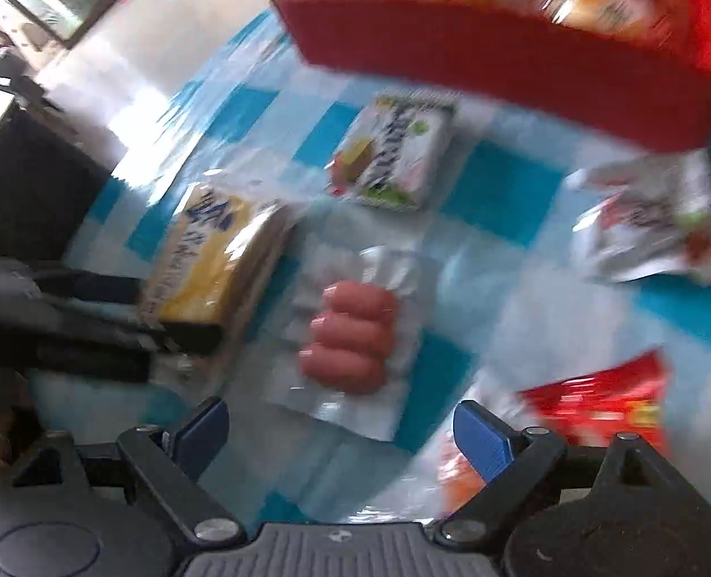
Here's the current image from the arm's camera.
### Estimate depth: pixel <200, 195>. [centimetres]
It's about 25.6 centimetres away.

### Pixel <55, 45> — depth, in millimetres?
Maybe 1807 millimetres.

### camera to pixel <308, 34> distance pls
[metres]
I'd estimate 0.258 metres.

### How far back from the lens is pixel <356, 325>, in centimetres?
I'd estimate 19.5 centimetres.

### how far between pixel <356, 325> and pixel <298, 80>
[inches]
Roughly 8.2 inches in a straight line.

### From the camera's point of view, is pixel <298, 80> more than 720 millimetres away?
No.

